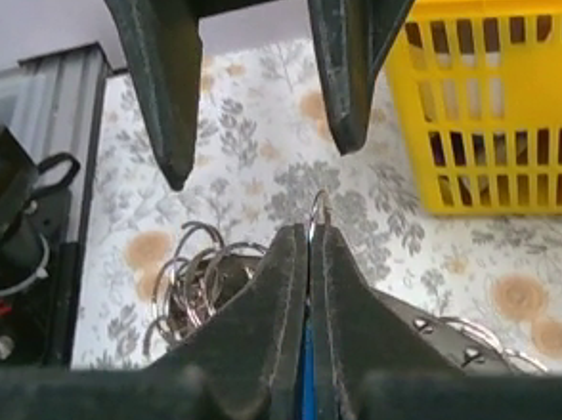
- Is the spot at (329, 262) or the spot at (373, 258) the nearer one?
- the spot at (329, 262)
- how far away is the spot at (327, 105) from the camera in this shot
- about 16.9 cm
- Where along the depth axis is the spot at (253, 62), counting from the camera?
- about 79.4 cm
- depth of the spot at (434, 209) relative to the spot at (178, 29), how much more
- about 39.0 cm
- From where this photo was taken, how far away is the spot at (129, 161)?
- about 72.6 cm
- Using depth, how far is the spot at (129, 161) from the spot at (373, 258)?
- about 26.9 cm
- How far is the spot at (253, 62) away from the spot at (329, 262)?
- about 69.4 cm
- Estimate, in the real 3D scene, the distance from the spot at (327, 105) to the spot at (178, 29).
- about 5.7 cm
